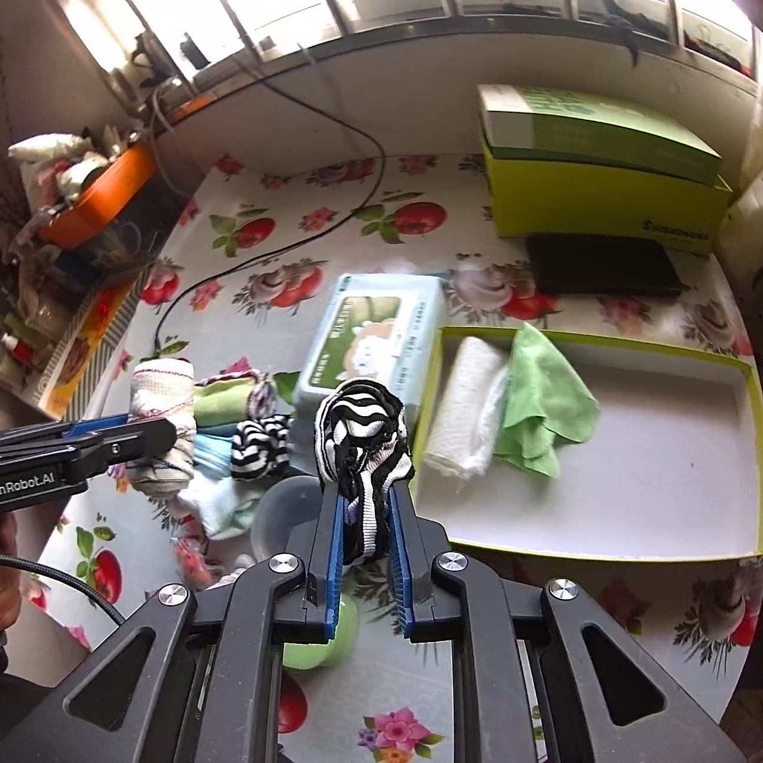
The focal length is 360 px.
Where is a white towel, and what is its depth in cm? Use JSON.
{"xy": [465, 427], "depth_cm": 23.5}
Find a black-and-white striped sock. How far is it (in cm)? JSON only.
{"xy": [361, 438], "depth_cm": 12.9}
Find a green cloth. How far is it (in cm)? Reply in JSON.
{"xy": [550, 406], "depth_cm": 22.1}
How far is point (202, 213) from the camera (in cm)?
48.3
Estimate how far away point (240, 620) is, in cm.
6.0
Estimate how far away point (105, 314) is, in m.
0.553
